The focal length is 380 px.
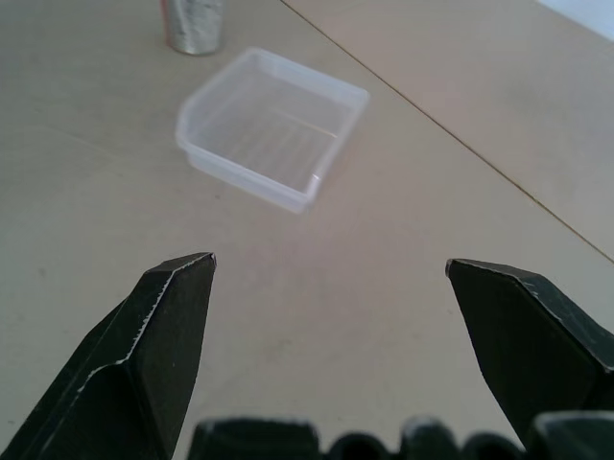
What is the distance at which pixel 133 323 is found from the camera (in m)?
0.063

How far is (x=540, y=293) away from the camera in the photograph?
71mm

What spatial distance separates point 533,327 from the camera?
69 mm

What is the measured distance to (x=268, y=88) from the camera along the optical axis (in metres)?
0.307

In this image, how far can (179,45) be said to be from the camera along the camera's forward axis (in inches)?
13.45

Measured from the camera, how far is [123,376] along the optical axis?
0.190ft

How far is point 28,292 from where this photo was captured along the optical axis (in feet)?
0.651

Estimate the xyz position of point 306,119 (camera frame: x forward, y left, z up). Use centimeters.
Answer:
(31.0, -0.4, 9.0)

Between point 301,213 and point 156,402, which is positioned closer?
point 156,402

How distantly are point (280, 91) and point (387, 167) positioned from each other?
0.345 feet

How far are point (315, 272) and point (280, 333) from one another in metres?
0.045

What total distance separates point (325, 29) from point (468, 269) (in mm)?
417

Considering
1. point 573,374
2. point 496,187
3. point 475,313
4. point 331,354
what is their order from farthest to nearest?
point 496,187, point 331,354, point 475,313, point 573,374

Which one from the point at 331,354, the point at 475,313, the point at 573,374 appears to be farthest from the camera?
the point at 331,354

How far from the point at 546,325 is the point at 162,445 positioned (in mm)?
71

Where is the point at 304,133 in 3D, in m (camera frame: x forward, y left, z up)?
(0.308, -0.002, 0.078)

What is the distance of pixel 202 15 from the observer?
0.322m

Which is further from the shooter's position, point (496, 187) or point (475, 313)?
point (496, 187)

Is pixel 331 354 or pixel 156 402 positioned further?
pixel 331 354

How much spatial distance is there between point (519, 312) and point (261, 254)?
0.178m

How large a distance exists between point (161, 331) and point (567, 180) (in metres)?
0.380

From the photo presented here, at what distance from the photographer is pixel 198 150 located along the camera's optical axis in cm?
25.6

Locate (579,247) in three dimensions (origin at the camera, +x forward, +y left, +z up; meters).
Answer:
(0.289, -0.214, -0.014)
